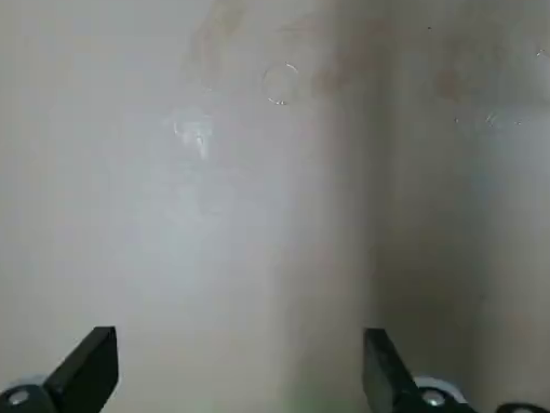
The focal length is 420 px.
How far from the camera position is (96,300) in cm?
64.3

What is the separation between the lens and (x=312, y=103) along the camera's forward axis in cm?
56.4

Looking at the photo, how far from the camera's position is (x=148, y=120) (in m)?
0.569

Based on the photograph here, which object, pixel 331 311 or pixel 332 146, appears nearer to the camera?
pixel 332 146

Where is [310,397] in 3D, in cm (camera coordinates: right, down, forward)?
(5.8, 31.2, 69.1)

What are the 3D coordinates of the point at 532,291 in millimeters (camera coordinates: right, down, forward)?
(388, 128, 640)

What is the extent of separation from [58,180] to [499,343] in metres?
0.712

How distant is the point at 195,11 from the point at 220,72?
8.3 cm

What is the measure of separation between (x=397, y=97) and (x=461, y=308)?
1.105ft

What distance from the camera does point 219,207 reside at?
0.603 metres

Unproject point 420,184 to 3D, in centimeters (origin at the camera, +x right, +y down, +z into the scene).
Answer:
(20.5, -3.1, 59.5)

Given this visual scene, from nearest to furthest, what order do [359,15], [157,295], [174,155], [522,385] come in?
[359,15]
[174,155]
[157,295]
[522,385]

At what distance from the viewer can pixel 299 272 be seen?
0.631 metres

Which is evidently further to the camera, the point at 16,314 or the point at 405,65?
the point at 16,314

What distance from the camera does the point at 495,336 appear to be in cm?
66.2

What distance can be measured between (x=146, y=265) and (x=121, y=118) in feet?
0.717

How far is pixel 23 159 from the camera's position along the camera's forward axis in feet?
1.913

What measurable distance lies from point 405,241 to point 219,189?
280 mm

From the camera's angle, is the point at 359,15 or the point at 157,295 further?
the point at 157,295

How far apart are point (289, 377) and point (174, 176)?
14.55 inches

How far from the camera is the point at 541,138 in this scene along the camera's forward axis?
0.578 metres

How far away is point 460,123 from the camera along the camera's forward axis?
0.572 metres

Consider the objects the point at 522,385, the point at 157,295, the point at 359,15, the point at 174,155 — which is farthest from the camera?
the point at 522,385
